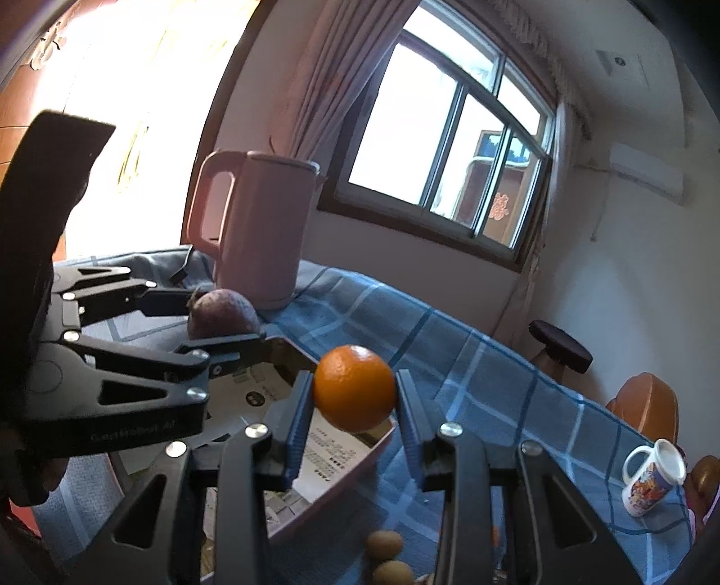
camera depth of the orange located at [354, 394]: 101 millimeters
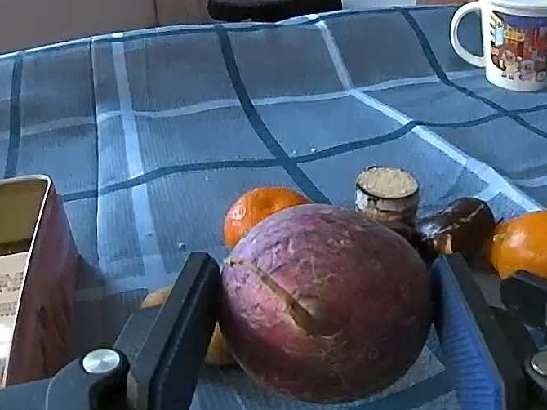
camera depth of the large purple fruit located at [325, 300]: 93 millimeters
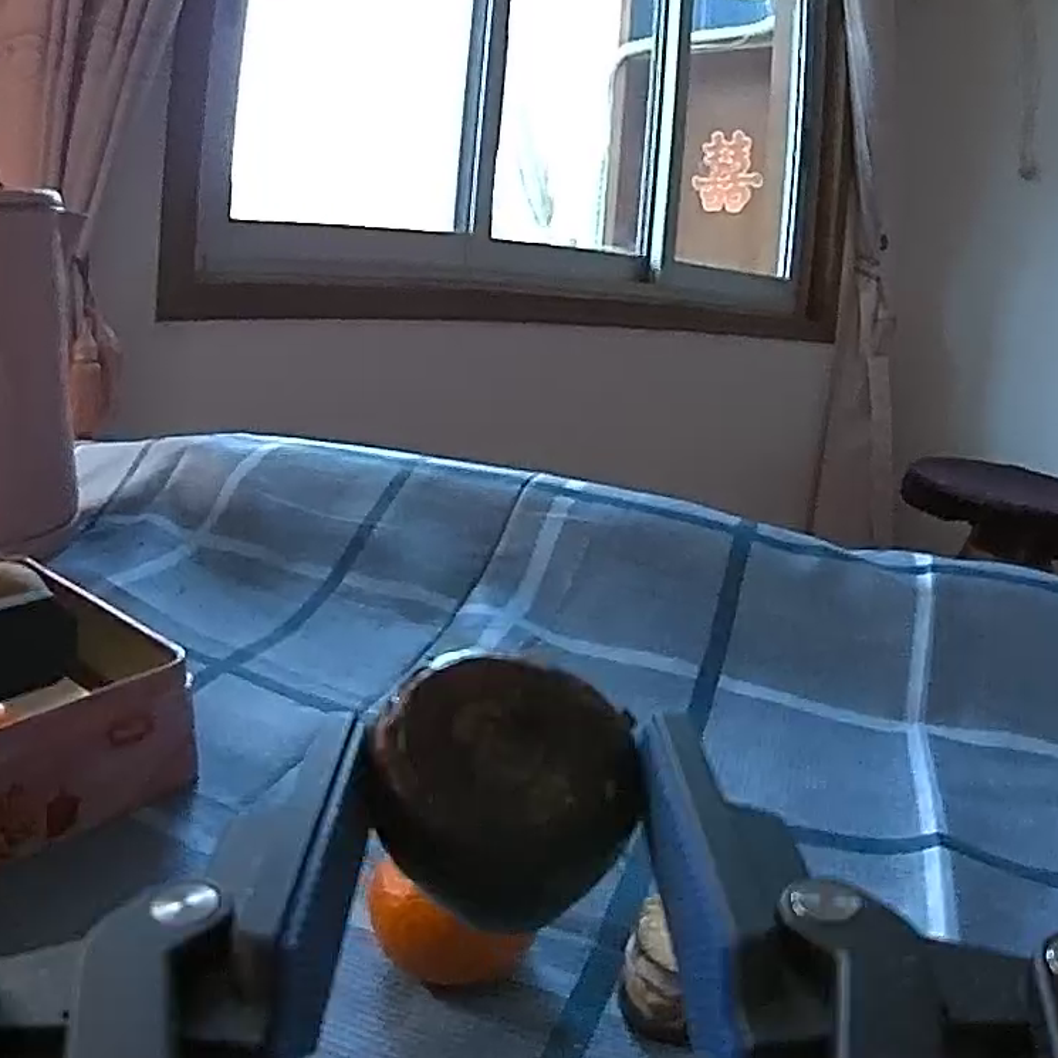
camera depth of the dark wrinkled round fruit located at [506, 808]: 106 millimeters
